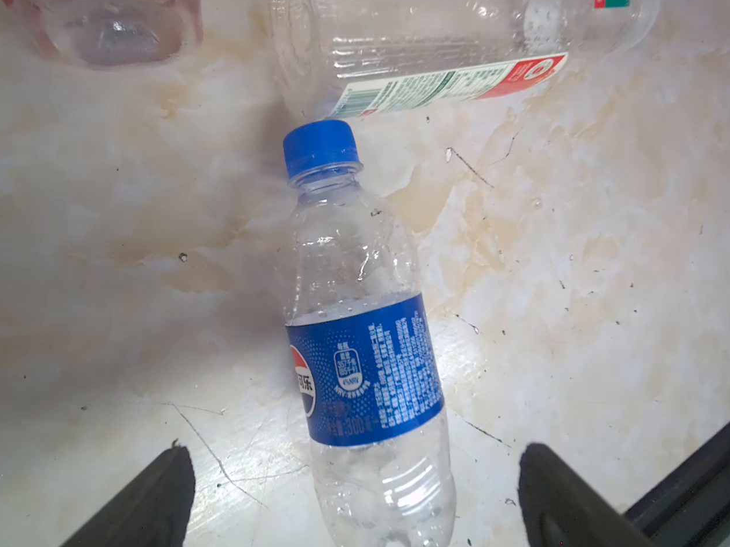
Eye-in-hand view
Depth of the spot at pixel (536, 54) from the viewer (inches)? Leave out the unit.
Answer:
6.4
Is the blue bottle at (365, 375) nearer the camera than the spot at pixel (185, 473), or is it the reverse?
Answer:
spot at pixel (185, 473)
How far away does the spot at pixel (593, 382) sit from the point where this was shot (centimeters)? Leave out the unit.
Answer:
24.7
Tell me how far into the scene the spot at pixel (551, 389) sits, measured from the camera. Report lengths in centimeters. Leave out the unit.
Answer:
23.5
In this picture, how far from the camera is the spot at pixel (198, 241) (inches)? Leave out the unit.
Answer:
6.4
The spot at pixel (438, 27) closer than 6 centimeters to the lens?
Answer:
no
